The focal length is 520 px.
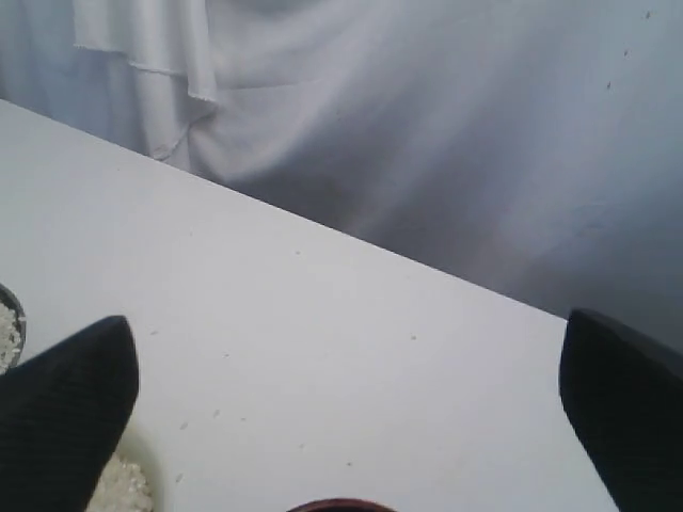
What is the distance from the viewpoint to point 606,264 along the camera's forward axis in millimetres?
569

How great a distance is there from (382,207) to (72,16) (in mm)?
638

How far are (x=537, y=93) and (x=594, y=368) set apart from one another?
0.520m

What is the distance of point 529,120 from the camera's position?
58.0 centimetres

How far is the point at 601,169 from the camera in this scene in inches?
21.64

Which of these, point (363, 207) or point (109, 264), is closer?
point (109, 264)

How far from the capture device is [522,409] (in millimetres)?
326

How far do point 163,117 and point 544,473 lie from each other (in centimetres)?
80.0

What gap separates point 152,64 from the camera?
0.846 meters

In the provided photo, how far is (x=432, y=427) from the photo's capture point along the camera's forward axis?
303mm

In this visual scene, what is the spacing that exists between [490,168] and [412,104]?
124 mm

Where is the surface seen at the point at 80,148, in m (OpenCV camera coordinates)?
(-0.325, -0.107, 0.663)

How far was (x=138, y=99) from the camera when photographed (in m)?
0.885

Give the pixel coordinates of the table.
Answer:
[215, 414]

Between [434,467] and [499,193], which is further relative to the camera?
[499,193]

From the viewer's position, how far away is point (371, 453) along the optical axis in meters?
0.282

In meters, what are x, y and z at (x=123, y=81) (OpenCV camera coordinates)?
(-0.369, -0.259, 0.900)

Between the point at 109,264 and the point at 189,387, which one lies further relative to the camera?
the point at 109,264
